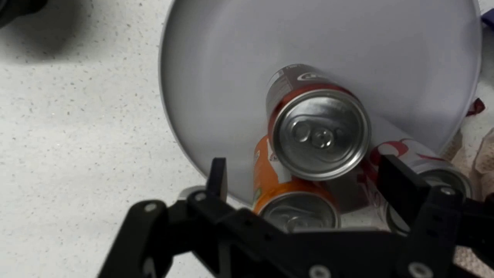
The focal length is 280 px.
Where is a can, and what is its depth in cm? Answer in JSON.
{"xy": [318, 119], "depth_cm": 15.3}
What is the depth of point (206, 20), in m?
0.231
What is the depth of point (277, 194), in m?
0.173
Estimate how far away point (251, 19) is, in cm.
23.3
